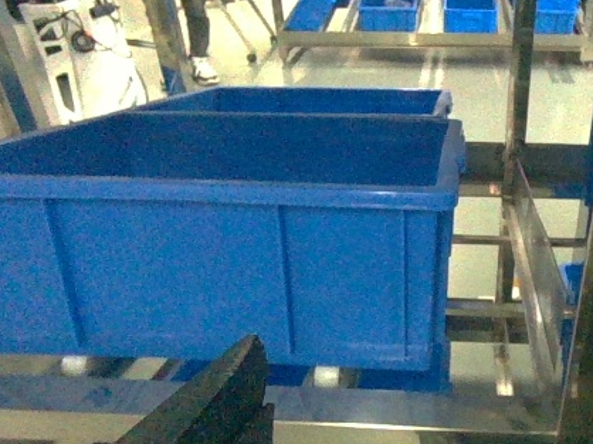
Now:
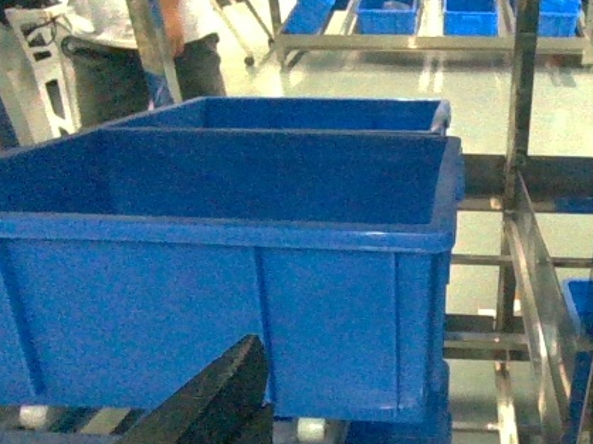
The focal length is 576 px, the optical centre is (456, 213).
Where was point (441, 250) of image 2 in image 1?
[446, 208]
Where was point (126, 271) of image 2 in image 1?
[162, 229]
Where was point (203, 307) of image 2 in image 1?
[231, 262]
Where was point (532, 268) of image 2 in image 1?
[529, 246]
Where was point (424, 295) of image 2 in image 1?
[430, 251]
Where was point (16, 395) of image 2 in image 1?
[60, 345]
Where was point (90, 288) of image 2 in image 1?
[128, 245]
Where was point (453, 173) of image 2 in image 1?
[455, 149]
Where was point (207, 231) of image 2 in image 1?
[237, 192]
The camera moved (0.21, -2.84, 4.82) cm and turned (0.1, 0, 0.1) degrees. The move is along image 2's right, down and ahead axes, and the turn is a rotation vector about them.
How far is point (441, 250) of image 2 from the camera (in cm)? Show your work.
Match in image 1: (446, 208)
Lens distortion: small
Without the rotation = (446, 208) rotated by (-0.1, 0, -0.1) degrees = (446, 209)
Parallax in y = 209 - 250 = -41 px
Pixels from centre = 209 - 213 = -4 px
Depth = (focal length * move down - pixels from centre * move ahead) / parallax = (576 * (-2.84) - (-4) * 4.82) / (-41) = (-1635.84 - (-19.28)) / (-41) = -1616.56 / (-41) = 39.4 cm
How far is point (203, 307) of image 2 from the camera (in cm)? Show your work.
Match in image 1: (231, 262)
Lens distortion: small
Without the rotation = (231, 262) rotated by (-0.1, 0, -0.1) degrees = (231, 263)
Parallax in y = 263 - 307 = -44 px
Pixels from centre = 263 - 213 = 50 px
Depth = (focal length * move down - pixels from centre * move ahead) / parallax = (576 * (-2.84) - 50 * 4.82) / (-44) = (-1635.84 - 241) / (-44) = -1876.84 / (-44) = 42.7 cm
